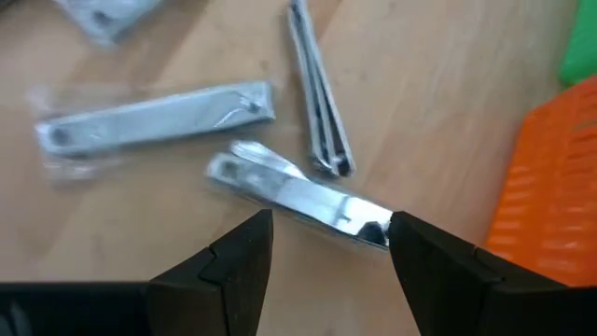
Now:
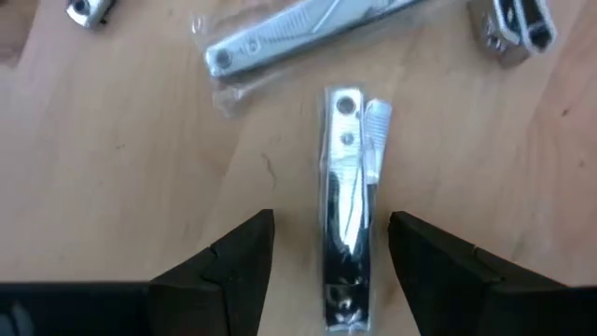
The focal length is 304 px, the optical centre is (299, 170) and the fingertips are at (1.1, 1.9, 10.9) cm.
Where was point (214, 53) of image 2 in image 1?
[51, 130]
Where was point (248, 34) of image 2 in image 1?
[94, 120]
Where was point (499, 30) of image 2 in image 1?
[316, 155]
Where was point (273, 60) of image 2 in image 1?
[118, 147]
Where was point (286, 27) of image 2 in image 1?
[135, 123]
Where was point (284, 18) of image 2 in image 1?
[133, 114]
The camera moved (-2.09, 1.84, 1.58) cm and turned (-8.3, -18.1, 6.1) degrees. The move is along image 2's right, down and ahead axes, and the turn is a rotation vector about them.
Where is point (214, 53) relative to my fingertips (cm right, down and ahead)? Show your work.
In image 1: (51, 130)
Lens distortion: small
Corrected for the turn = (51, 130) rotated by (8.3, 18.1, -6.1) degrees = (174, 113)
Disparity in y = 113 - 53 = 60 px
Pixels from centre = 113 - 170 = -57 px
Depth = (focal length * move down - pixels from centre * move ahead) / disparity = (304 * 1.84 - (-57) * 1.58) / 60 = (559.36 - (-90.06)) / 60 = 649.42 / 60 = 10.8 cm
Right of the camera = (x - centre x) * depth / focal length = (214 - 299) * 10.8 / 304 = -3.0 cm
Down from the camera = (y - centre y) * depth / focal length = (53 - 170) * 10.8 / 304 = -4.2 cm
From the fingertips = (right, down, depth) - fingertips = (-3.0, -4.2, 10.8) - (1.1, 1.9, 10.9) = (-4.1, -6.1, -0.1) cm
Between the fingers? no
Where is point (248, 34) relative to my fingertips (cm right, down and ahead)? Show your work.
In image 1: (94, 120)
Lens distortion: small
Corrected for the turn = (94, 120) rotated by (8.3, 18.1, -6.1) degrees = (203, 99)
Disparity in y = 99 - 34 = 65 px
Pixels from centre = 99 - 170 = -71 px
Depth = (focal length * move down - pixels from centre * move ahead) / disparity = (304 * 1.84 - (-71) * 1.58) / 65 = (559.36 - (-112.18)) / 65 = 671.54 / 65 = 10.3 cm
Right of the camera = (x - centre x) * depth / focal length = (248 - 299) * 10.3 / 304 = -1.7 cm
Down from the camera = (y - centre y) * depth / focal length = (34 - 170) * 10.3 / 304 = -4.6 cm
From the fingertips = (right, down, depth) - fingertips = (-1.7, -4.6, 10.3) - (1.1, 1.9, 10.9) = (-2.8, -6.5, -0.6) cm
Between the fingers? no
